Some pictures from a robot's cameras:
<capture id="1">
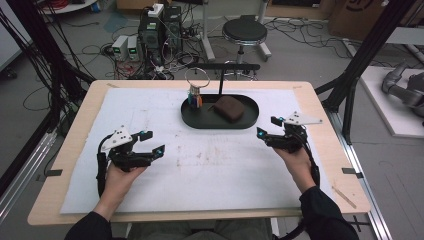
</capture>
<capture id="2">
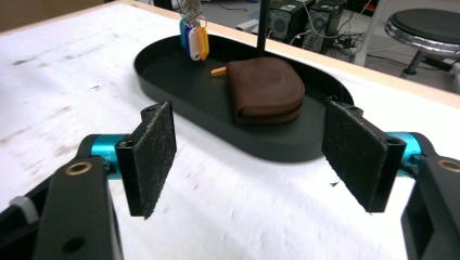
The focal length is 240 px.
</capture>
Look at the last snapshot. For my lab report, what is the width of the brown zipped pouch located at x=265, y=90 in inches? 3.3 in
